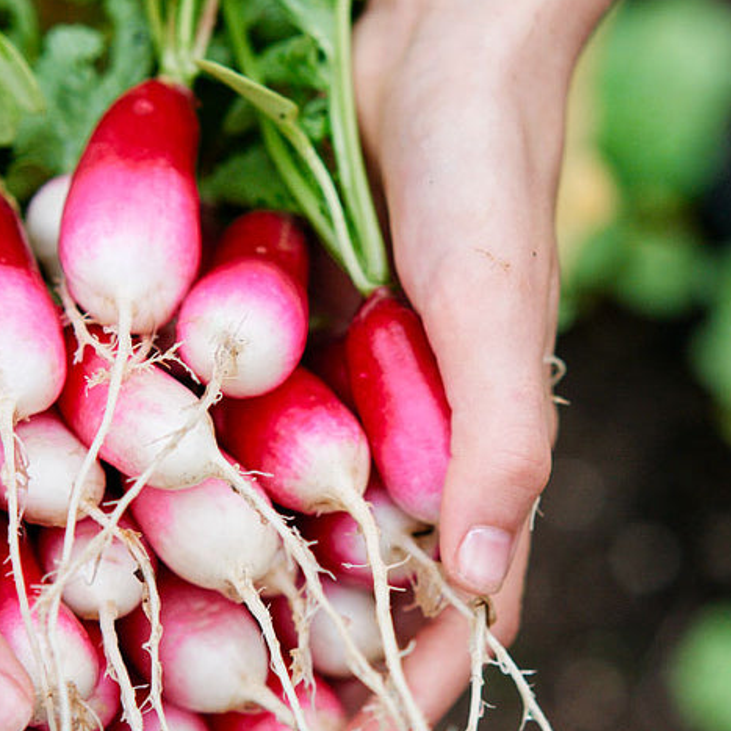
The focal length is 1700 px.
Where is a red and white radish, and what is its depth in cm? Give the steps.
Position in the image: (135, 210)
Edges: (116, 329), (154, 80)
Size in the image = √((154 - 116)² + (329 - 80)²) = 252 px
True size ≈ 4.2 cm
Distance from the camera = focal length × true size / size in the image = 1700 × 4.2 / 252 = 28.3 cm
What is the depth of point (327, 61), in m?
0.309
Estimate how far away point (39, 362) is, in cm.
27.4
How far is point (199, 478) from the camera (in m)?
0.277
